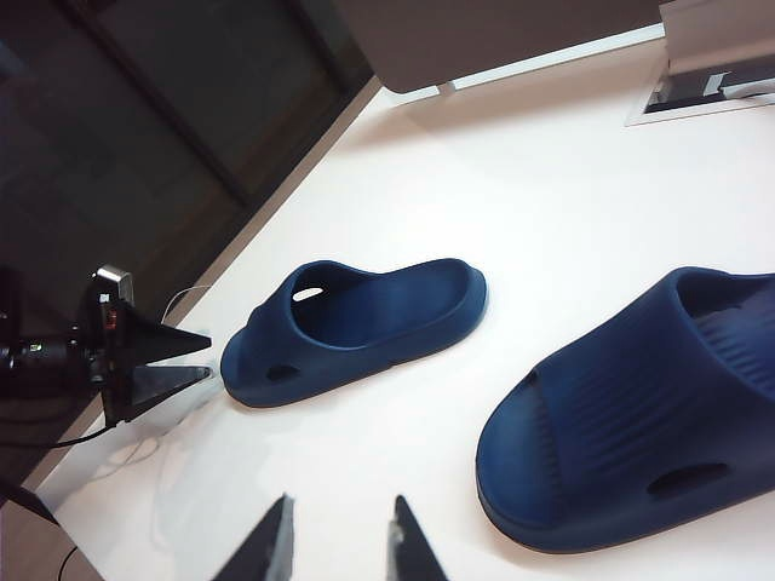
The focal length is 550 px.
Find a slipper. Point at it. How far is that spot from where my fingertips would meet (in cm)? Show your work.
Where the fingertips would meet: at (342, 503), depth: about 9.6 cm
Slipper: at (636, 432), depth: about 25.5 cm
Ahead = object depth - fingertip depth = 25.5 - 9.6 = 15.9 cm
Right of the fingertips: about 12.0 cm
Down from the fingertips: about 2.9 cm
Distance = sqrt(ahead^2 + right^2 + down^2) = sqrt(15.9^2 + 12.0^2 + 2.9^2) = 20.1 cm
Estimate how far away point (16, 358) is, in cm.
45.8
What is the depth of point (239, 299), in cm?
69.6
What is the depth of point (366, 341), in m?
0.452
